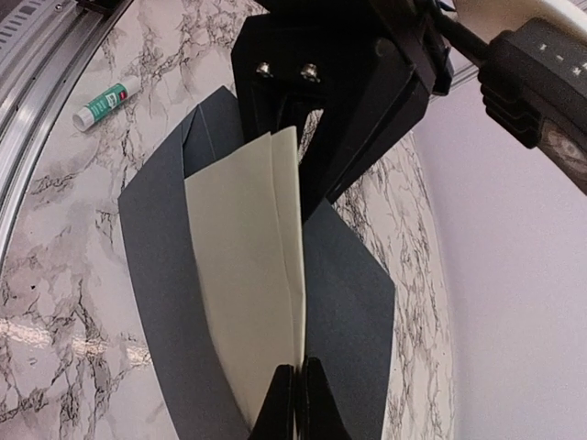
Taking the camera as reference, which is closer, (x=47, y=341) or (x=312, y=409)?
(x=312, y=409)

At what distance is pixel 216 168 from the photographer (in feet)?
0.418

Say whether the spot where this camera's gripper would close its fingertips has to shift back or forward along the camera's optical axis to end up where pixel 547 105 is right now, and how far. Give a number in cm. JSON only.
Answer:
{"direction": "back", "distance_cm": 4.1}

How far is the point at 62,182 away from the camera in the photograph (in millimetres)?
217

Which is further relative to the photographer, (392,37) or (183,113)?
(183,113)

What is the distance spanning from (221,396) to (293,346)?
0.073m

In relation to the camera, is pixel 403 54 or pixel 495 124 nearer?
pixel 403 54

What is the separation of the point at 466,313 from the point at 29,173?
747 mm

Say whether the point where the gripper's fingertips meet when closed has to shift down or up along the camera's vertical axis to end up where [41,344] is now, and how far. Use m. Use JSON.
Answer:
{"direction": "down", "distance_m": 0.039}

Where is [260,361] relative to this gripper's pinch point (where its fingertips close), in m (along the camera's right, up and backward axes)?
(-0.011, -0.003, -0.019)

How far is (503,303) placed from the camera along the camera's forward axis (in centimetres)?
52.3

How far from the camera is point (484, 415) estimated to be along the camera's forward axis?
1.516 ft

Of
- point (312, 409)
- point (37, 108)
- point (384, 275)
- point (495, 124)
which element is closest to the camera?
point (312, 409)

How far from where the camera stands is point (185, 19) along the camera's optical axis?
380 mm

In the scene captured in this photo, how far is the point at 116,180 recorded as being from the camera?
9.86 inches

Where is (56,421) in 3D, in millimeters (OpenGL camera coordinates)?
(-164, -145, -151)

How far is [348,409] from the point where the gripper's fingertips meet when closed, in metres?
0.025

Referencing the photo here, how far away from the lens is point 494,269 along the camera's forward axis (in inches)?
22.01

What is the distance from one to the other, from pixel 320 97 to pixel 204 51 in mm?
351

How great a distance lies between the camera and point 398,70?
0.267 ft

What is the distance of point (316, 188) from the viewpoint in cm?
9.9

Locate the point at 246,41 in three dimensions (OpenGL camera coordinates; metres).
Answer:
(-0.015, 0.066, -0.105)

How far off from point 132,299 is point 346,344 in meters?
0.194

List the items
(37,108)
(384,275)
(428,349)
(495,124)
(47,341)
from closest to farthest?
(384,275) → (47,341) → (37,108) → (428,349) → (495,124)

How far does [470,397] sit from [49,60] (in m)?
0.862

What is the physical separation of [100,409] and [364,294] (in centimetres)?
21.6

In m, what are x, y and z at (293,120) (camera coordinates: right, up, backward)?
(0.003, 0.041, -0.128)
